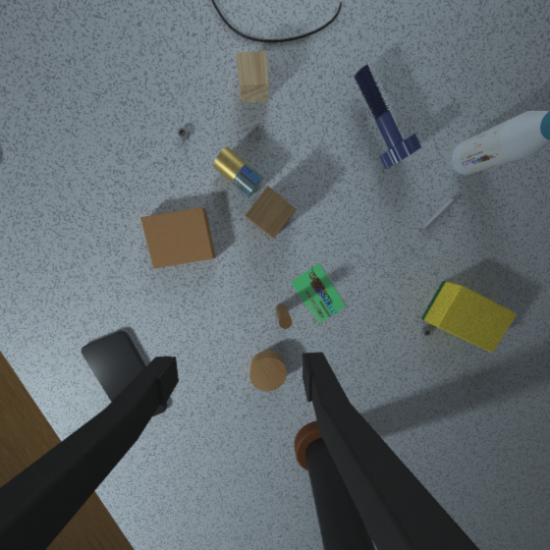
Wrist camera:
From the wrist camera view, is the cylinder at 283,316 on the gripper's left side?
no
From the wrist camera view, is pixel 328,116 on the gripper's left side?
no
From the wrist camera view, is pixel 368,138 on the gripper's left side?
no
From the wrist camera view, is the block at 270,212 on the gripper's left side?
no
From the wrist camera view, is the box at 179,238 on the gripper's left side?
yes
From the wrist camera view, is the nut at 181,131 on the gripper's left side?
yes
